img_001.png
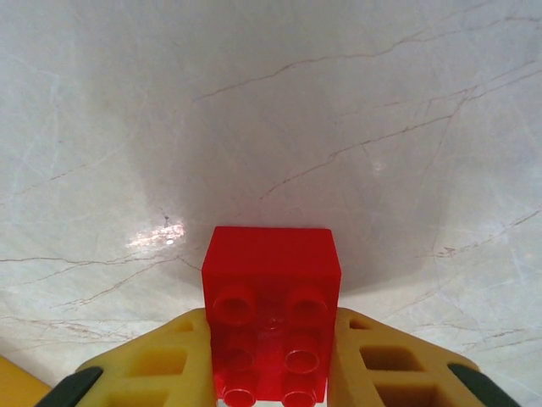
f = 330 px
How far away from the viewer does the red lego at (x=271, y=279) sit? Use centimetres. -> 7.5 cm
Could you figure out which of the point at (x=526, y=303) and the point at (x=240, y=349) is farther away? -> The point at (x=526, y=303)
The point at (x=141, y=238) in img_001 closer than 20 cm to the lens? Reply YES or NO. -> YES
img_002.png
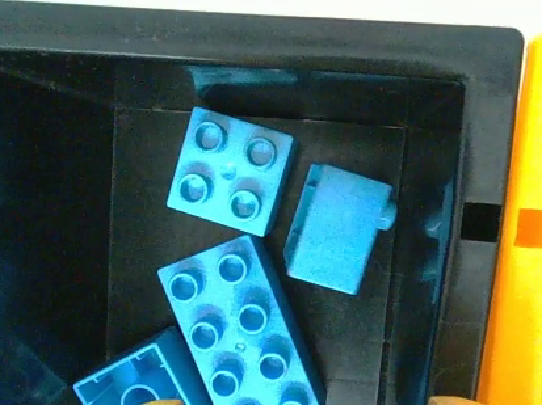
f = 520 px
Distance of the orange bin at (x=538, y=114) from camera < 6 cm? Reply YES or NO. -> NO
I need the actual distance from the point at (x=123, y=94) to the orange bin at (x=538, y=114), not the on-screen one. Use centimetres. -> 11.1 cm
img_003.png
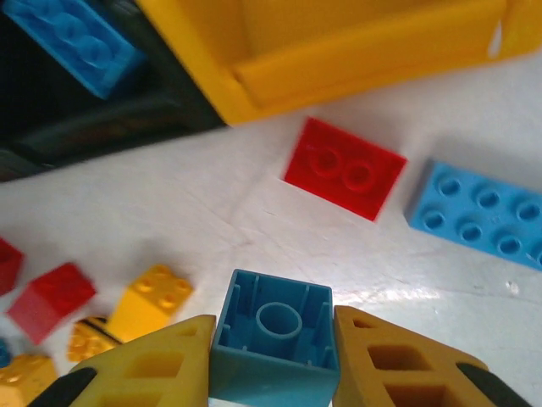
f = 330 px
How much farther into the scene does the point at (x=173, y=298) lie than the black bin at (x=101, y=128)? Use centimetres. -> 4.2 cm
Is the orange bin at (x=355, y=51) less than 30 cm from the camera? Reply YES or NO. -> YES
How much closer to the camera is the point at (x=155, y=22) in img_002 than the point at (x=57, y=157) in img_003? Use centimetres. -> 7.0 cm
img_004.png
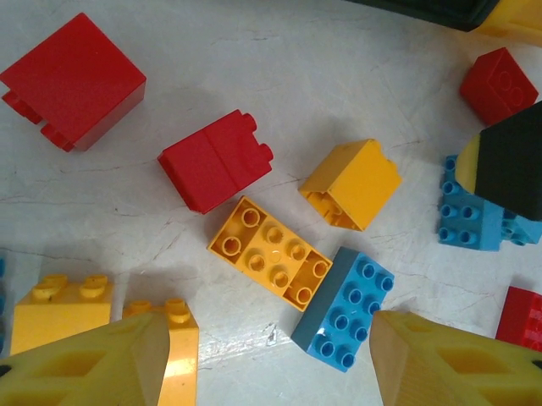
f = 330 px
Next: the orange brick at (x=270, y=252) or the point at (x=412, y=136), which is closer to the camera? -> The orange brick at (x=270, y=252)
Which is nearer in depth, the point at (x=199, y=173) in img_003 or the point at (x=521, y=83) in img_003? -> The point at (x=521, y=83) in img_003
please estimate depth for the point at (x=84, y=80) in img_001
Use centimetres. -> 7.5 cm
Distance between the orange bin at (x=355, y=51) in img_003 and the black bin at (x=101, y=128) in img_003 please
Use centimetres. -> 11.5 cm
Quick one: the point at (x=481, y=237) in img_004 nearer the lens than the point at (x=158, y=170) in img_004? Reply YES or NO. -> NO
